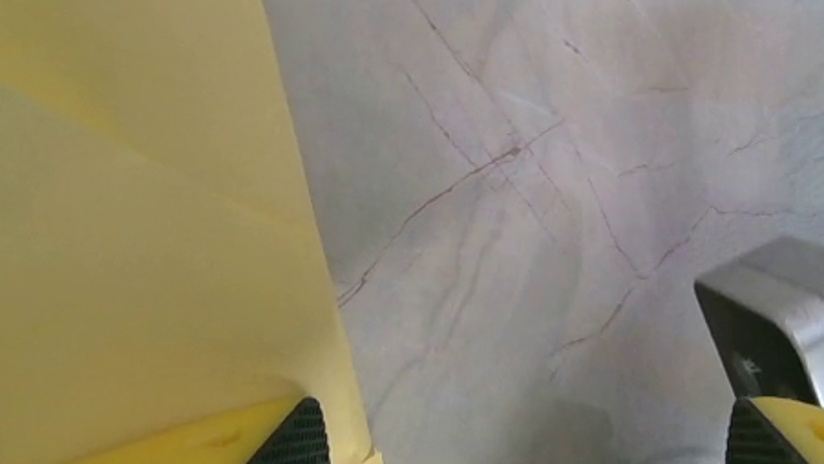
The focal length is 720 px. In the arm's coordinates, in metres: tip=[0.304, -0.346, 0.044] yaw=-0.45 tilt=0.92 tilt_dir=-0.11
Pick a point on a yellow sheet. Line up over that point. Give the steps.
Yellow sheet: pixel (136, 280)
Where the gripper would land: (386, 376)
Gap right in the picture ≈ -0.034 m
Gap up in the picture ≈ 0.025 m
Picture right, in the arm's axes = (cos(yaw), sin(yaw)) = (cos(-0.45), sin(-0.45)) = (0.900, -0.435)
Picture up, in the arm's axes = (-sin(yaw), cos(yaw)) = (0.435, 0.900)
Move = gap right · picture right + gap up · picture up = -0.034 · (0.900, -0.435) + 0.025 · (0.435, 0.900) = (-0.020, 0.037) m
Goal = tip + move = (0.304, -0.346) + (-0.020, 0.037) = (0.284, -0.309) m
Length of the move = √((-0.020)² + 0.037²) = 0.042 m
Lined up before the move (within 0.02 m)? 0.042 ≥ 0.02, so no
